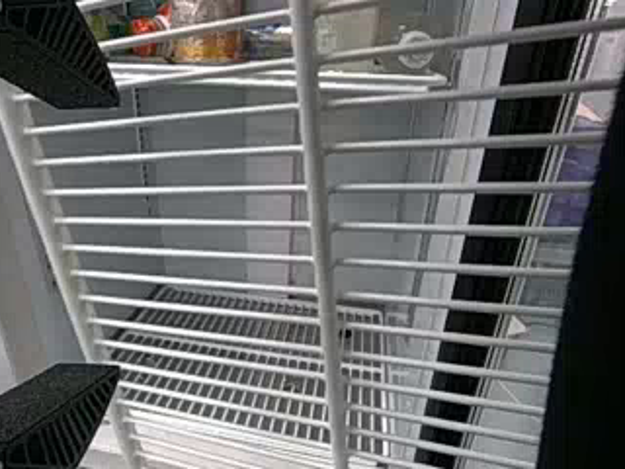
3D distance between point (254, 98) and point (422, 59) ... 387 millimeters
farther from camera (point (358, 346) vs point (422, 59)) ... Point (358, 346)
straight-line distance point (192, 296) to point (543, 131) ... 741 millimeters
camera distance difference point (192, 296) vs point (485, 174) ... 589 millimeters
